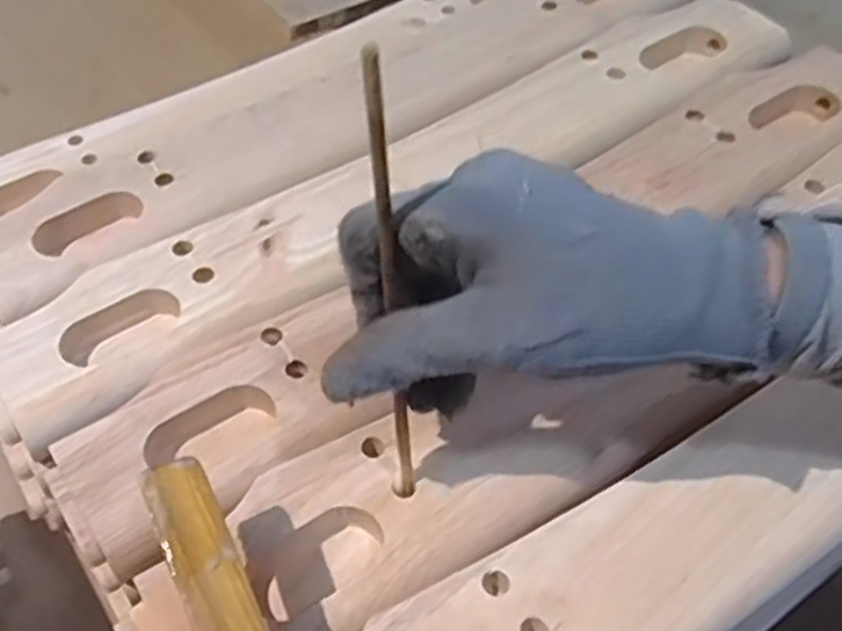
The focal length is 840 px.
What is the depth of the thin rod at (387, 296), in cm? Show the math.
Edge pixels: (370, 42), (407, 496)
True size: about 14.8 cm
Apparent size = sqrt((407 - 370)^2 + (496 - 42)^2) = 456 px
Distance from the camera = focal length * true size / apparent size = 840 * 14.8 / 456 = 27.3 cm
